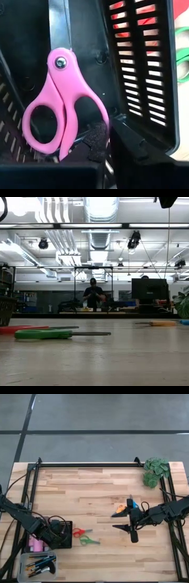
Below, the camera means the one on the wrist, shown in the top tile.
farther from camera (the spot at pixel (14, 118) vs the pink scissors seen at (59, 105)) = spot at pixel (14, 118)
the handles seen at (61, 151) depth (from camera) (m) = 0.102
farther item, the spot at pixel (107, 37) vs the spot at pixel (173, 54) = spot at pixel (107, 37)
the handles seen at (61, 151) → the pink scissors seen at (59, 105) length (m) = 0.029
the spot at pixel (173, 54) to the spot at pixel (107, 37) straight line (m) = 0.056
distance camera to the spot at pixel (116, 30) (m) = 0.133
